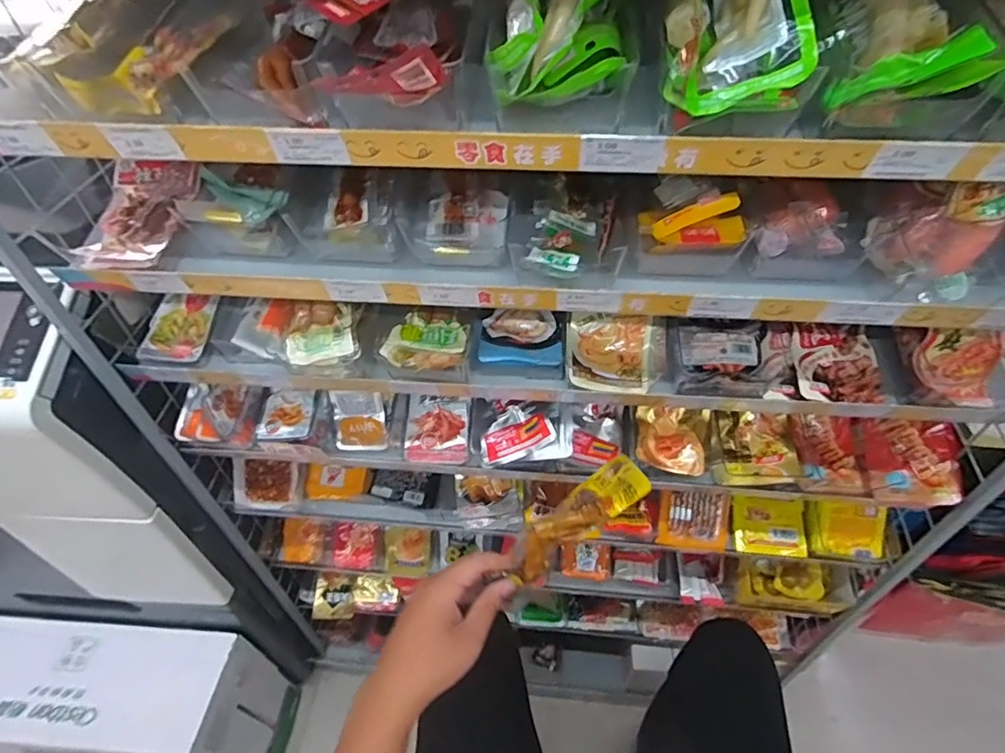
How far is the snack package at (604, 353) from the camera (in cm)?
55.5
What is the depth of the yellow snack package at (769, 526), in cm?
74.5
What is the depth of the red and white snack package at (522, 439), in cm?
62.2
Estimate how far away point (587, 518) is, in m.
0.466
